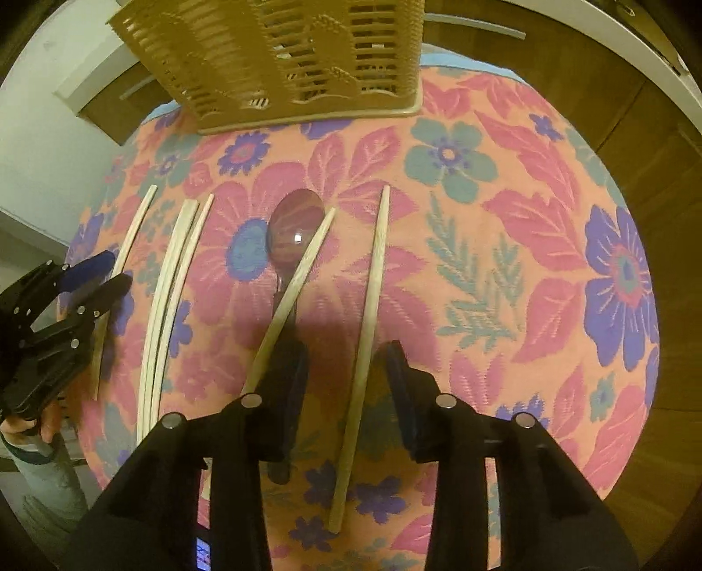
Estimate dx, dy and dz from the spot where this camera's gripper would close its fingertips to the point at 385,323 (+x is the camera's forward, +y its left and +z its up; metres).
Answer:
(0.001, -0.017, 0.018)

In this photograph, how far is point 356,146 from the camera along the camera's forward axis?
6.08 inches

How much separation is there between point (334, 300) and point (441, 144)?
11.8 centimetres

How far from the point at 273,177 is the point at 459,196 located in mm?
114

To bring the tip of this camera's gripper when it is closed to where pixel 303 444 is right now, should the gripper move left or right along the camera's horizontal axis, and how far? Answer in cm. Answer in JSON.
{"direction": "left", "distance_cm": 2.5}

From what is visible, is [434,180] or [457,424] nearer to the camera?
[457,424]

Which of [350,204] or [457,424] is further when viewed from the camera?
[350,204]

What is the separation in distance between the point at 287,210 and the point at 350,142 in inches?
2.37

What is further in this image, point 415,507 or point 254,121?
point 254,121

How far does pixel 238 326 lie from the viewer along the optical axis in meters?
0.140

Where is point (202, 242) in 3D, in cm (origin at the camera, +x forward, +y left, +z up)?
(15.5, 9.5, 2.8)

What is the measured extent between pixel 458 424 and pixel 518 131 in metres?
0.192

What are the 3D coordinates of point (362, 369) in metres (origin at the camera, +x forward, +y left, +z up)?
(0.127, -0.006, -0.040)

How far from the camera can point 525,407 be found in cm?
11.0

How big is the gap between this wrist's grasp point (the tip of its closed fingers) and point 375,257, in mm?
53

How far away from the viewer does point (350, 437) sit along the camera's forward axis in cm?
12.0

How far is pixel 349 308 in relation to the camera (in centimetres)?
13.4

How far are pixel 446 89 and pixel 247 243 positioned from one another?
0.185 m

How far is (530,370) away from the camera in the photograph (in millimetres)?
114

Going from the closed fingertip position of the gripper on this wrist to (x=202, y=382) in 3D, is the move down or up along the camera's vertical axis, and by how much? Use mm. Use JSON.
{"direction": "down", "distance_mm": 21}

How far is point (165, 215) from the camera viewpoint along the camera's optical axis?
16.7 cm

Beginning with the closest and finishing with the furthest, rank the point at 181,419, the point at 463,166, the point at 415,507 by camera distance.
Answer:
the point at 181,419, the point at 415,507, the point at 463,166

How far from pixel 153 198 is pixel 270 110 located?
121mm

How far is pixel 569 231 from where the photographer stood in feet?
0.410

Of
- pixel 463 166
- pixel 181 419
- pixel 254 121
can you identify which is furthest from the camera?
pixel 254 121

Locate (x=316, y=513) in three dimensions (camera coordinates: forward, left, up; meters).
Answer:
(0.112, 0.019, -0.130)

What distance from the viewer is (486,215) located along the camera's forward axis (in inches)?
5.29
